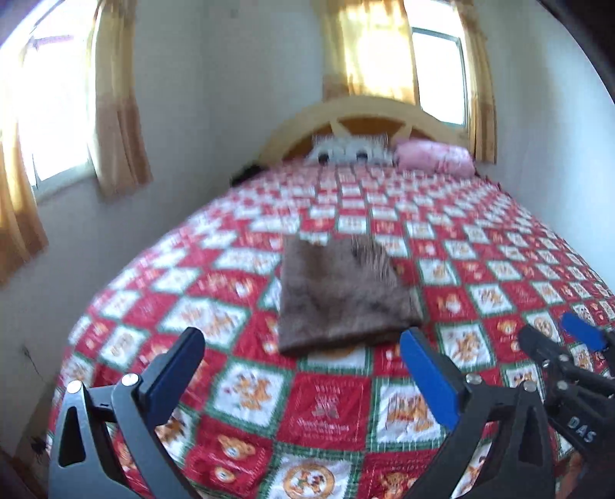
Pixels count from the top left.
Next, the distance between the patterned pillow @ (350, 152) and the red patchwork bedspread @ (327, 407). 161.6 centimeters
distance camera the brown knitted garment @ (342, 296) 34.6 centimeters
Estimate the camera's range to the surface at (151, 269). 47.9 centimeters
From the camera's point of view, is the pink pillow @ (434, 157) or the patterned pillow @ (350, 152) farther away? the patterned pillow
